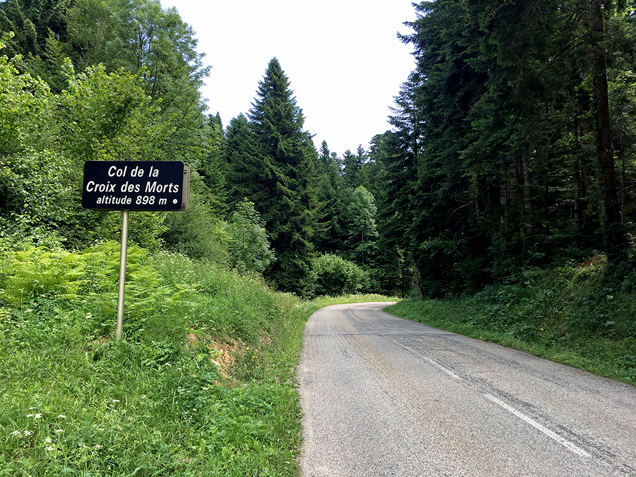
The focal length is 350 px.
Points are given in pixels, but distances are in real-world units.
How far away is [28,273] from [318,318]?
1336 centimetres

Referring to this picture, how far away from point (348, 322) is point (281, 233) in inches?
665

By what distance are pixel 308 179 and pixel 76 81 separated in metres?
21.1

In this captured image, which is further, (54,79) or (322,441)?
(54,79)

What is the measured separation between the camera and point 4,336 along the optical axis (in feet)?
13.2

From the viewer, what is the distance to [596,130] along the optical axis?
991 centimetres

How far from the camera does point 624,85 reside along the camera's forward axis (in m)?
10.3

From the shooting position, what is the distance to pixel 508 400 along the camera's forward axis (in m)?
4.79

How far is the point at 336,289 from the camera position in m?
42.9

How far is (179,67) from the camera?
19641 mm

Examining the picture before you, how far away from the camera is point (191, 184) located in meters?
18.7

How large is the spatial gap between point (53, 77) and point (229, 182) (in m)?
19.3

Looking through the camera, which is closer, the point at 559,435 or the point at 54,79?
the point at 559,435

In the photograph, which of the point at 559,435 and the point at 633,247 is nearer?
the point at 559,435

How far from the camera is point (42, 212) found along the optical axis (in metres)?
8.45

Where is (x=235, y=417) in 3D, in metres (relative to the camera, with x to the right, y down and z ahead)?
(-0.92, 2.00, 3.88)

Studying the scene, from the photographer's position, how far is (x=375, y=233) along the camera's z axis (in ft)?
169

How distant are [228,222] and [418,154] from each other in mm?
14936

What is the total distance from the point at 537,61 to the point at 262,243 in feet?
58.8

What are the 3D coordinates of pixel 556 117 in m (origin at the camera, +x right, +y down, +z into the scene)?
(7.95, -4.02, 11.62)

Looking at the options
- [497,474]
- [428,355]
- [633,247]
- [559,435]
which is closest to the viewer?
[497,474]

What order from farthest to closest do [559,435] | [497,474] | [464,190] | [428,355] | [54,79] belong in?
[54,79], [464,190], [428,355], [559,435], [497,474]

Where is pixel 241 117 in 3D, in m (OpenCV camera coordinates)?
(-11.87, -18.82, 54.34)
